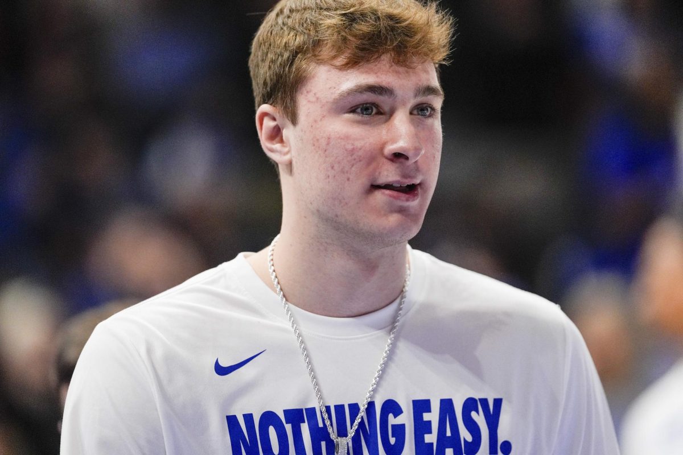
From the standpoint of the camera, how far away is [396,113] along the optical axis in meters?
3.91

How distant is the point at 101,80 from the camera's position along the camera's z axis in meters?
9.08

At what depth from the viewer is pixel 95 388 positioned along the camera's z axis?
12.2 feet

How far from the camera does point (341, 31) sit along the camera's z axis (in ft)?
13.0

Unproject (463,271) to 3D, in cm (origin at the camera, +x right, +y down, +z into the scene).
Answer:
(36, 13, 459)

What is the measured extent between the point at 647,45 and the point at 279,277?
5.79 m

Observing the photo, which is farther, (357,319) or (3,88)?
(3,88)

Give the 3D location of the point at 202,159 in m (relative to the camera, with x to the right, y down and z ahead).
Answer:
(-0.80, -0.39, 9.03)

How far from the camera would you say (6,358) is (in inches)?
307

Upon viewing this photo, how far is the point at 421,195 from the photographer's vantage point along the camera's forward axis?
3953 millimetres

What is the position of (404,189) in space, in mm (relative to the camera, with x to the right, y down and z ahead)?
(161, -97, 3949)

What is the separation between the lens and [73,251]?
8445 mm

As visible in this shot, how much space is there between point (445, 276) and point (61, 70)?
5.01 m

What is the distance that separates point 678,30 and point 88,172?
12.2ft

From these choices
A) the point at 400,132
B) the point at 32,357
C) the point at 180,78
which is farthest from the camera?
the point at 180,78

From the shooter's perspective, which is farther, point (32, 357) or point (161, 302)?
point (32, 357)

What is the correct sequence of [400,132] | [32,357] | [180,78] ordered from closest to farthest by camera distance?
[400,132]
[32,357]
[180,78]

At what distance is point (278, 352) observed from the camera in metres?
3.98

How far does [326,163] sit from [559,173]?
570cm

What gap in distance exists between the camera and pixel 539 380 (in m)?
4.15

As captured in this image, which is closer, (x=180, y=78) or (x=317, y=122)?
(x=317, y=122)

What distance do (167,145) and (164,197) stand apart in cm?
36

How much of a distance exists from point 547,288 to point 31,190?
3.00 m
